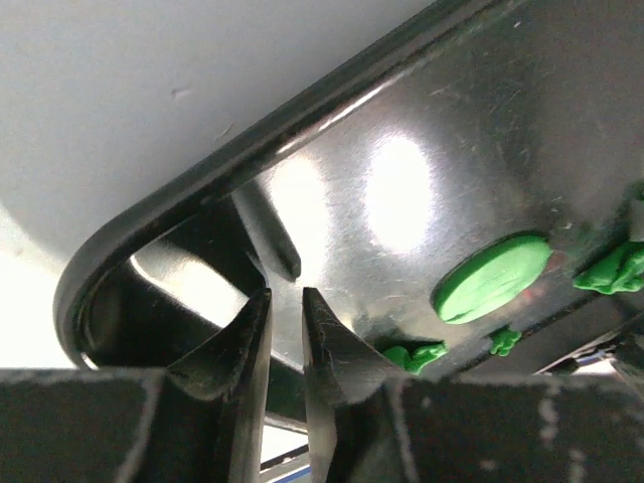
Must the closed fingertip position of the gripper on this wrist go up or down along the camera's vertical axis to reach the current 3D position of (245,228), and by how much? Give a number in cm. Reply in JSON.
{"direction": "up", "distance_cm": 2.1}

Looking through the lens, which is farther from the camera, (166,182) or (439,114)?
(439,114)

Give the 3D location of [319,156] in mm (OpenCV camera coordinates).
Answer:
(-1, -22, 110)

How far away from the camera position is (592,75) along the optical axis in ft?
0.443

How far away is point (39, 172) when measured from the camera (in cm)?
8.2

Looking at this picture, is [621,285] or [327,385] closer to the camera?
[327,385]

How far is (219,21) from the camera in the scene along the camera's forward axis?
0.076 metres

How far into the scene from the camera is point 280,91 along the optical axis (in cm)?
9.2

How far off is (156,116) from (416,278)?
0.440 feet

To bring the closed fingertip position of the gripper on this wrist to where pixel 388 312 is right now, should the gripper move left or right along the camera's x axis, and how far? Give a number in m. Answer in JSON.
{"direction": "right", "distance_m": 0.044}

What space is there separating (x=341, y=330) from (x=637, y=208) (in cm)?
20.9

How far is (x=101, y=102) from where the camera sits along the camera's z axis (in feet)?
0.253

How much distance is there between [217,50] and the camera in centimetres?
8.0

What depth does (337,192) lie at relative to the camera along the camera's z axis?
0.124 m

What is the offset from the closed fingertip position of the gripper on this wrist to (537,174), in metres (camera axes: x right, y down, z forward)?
(0.093, -0.043, 0.017)

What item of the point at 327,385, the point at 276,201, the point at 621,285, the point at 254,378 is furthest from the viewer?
the point at 621,285

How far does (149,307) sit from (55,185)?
4.2 cm

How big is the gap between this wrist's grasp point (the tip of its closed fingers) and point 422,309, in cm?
9.5

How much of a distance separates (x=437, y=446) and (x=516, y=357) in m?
0.363

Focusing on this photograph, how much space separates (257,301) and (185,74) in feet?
0.217

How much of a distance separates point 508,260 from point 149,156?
0.169 meters

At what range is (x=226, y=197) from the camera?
0.337 ft

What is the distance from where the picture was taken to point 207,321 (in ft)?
0.453

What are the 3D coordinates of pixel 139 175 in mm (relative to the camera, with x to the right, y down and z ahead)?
(-40, -14, 92)

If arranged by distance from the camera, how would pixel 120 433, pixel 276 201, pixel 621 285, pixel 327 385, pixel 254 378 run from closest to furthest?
pixel 120 433 < pixel 327 385 < pixel 254 378 < pixel 276 201 < pixel 621 285

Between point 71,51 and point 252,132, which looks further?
point 252,132

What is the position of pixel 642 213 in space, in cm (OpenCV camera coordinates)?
(16.8, -1.5, 23.9)
